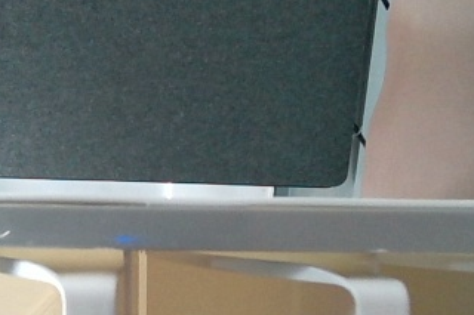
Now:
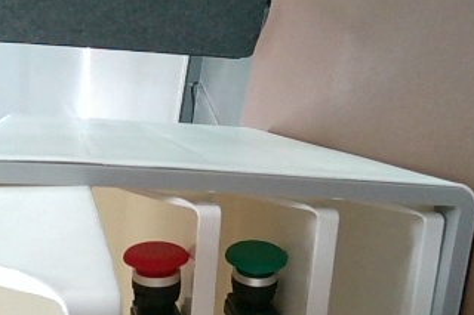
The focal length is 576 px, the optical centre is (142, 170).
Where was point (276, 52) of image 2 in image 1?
[399, 122]
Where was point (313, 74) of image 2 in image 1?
[467, 130]
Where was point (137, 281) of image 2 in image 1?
out of view
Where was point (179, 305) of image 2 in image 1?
out of view
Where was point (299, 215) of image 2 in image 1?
out of view
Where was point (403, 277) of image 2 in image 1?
out of view
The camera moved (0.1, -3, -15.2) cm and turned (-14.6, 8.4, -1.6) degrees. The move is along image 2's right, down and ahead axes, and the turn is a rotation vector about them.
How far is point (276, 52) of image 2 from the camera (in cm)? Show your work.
Match in image 1: (399, 122)
Lens distortion: small
With the camera's turn undone = (399, 122) rotated by (14.6, -8.4, 1.6) degrees = (317, -19)
Shift in y = -19 - 52 = -71 px
Pixels from centre = -19 - 170 = -189 px
Depth = (focal length × move down - pixels from centre × move ahead) / shift = (576 × (-3) - (-189) × (-15.2)) / (-71) = (-1728 - 2872.8) / (-71) = -4600.8 / (-71) = 64.8 cm
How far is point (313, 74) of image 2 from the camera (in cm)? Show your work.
Match in image 1: (467, 130)
Lens distortion: small
With the camera's turn undone = (467, 130) rotated by (14.6, -8.4, 1.6) degrees = (379, -7)
Shift in y = -7 - 74 = -81 px
Pixels from centre = -7 - 170 = -177 px
Depth = (focal length × move down - pixels from centre × move ahead) / shift = (576 × (-3) - (-177) × (-15.2)) / (-81) = (-1728 - 2690.4) / (-81) = -4418.4 / (-81) = 54.5 cm
